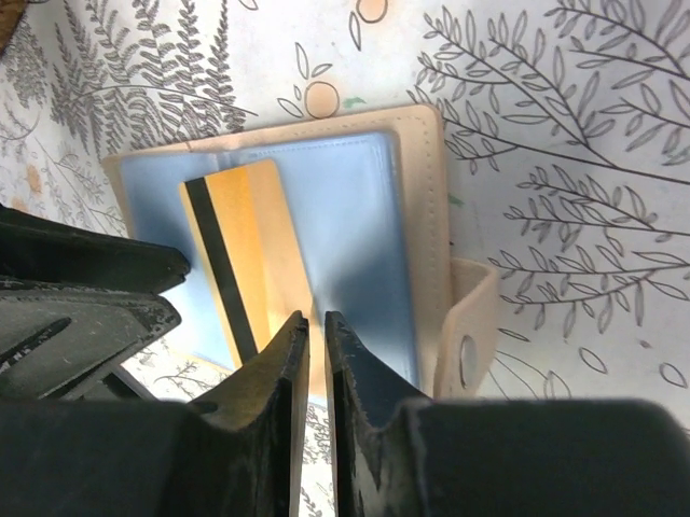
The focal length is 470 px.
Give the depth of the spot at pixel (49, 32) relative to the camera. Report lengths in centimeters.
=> Close to 22.1 cm.
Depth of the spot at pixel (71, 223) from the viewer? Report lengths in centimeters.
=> Close to 27.4 cm.
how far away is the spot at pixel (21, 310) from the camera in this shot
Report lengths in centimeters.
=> Depth: 14.5 cm.
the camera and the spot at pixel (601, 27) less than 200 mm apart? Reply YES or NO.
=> YES
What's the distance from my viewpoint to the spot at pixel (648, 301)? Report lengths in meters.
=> The camera is 0.103 m from the spot at pixel (648, 301).
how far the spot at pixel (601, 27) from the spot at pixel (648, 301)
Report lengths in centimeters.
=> Close to 5.7 cm.
